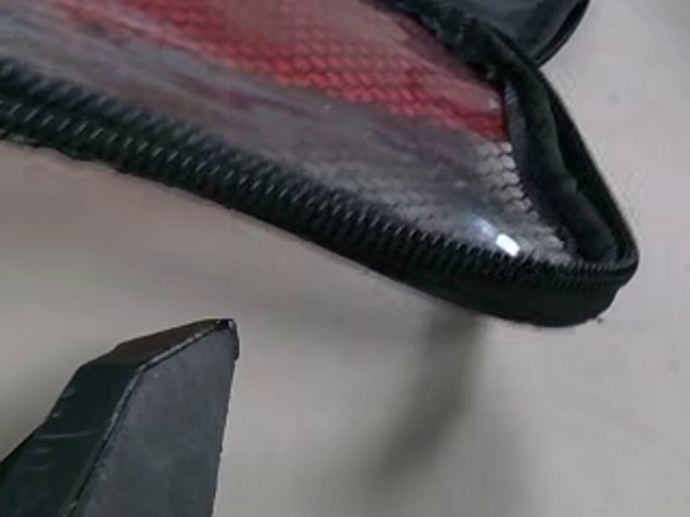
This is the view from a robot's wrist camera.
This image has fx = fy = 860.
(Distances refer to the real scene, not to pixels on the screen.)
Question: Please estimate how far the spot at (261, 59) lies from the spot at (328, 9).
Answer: approximately 3.2 cm

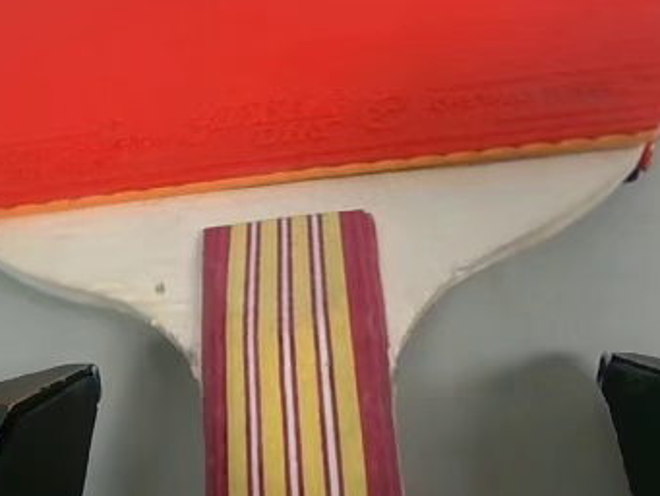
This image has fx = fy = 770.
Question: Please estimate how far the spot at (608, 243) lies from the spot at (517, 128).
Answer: approximately 2.7 cm

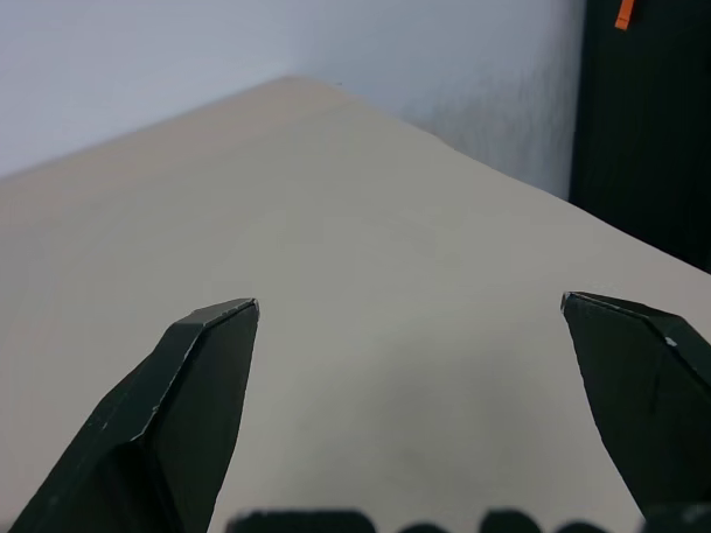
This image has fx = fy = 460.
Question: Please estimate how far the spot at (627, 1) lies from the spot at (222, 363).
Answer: approximately 89.8 cm

